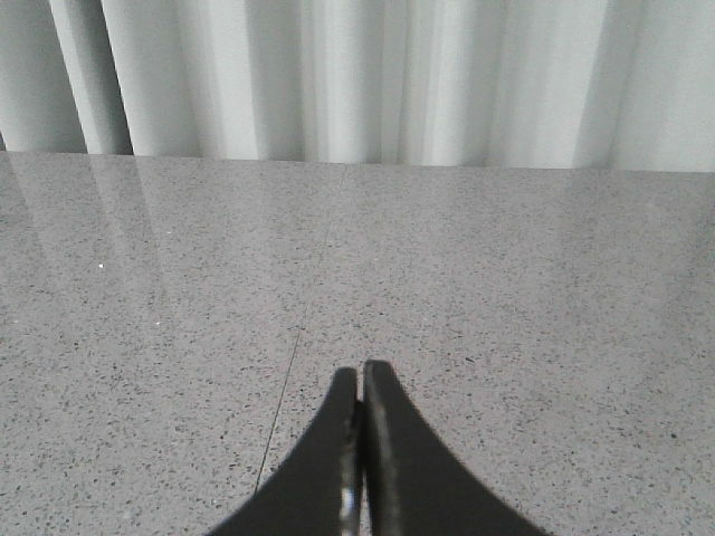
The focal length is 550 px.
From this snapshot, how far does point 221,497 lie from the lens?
0.294 m

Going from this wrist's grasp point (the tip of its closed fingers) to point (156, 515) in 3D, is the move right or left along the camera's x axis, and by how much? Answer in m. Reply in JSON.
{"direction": "left", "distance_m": 0.104}

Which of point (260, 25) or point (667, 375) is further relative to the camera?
point (260, 25)

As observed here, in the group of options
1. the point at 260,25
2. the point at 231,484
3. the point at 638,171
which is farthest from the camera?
the point at 638,171

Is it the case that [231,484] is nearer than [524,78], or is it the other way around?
[231,484]

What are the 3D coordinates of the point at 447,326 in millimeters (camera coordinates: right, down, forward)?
(70, 54, 415)

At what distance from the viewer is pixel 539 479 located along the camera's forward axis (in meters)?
0.303

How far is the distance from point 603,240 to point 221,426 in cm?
39.0

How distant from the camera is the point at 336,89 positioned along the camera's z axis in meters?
0.662

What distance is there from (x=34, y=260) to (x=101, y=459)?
26.0cm

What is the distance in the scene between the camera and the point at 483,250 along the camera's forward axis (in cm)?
51.1

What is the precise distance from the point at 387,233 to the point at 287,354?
0.631 ft

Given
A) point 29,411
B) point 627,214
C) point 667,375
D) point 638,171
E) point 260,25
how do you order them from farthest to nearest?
point 638,171, point 260,25, point 627,214, point 667,375, point 29,411

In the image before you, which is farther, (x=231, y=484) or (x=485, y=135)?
(x=485, y=135)

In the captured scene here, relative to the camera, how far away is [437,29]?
0.618 metres

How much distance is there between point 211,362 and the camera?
0.383 metres

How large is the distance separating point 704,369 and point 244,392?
1.018ft

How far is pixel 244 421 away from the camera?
0.338 metres

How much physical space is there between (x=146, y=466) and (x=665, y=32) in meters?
0.663

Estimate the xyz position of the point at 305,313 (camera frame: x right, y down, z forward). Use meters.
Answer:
(-0.038, 0.045, 0.430)

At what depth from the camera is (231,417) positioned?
1.117ft

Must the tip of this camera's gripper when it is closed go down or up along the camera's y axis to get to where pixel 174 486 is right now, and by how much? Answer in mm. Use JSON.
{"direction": "down", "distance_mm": 93}

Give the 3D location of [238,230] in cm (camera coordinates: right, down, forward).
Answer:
(-11.5, -2.4, 54.6)

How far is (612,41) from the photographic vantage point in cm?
61.1

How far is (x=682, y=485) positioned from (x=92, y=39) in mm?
718

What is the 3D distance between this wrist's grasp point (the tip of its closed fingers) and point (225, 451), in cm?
23.1

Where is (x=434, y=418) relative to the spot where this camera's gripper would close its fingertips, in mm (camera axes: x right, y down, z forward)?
(46, 68, 223)
